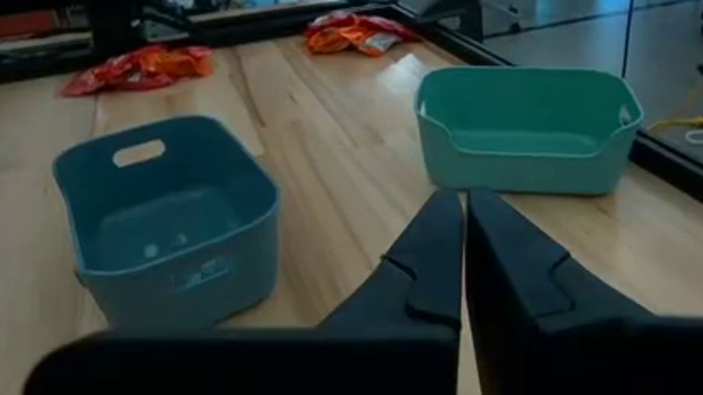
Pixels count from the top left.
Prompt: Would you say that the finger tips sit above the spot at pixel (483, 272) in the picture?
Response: yes

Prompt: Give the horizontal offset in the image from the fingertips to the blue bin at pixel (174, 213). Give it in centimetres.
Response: left by 16.4 cm

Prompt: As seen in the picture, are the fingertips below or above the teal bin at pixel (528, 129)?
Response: below

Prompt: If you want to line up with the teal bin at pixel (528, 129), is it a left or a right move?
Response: right

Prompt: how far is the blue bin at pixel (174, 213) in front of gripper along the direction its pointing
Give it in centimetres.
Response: about 23.7 cm

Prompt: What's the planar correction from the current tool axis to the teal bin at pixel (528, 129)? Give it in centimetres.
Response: right by 9.9 cm, then down by 11.3 cm

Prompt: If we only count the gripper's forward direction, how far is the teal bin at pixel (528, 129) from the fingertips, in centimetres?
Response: about 33.0 cm

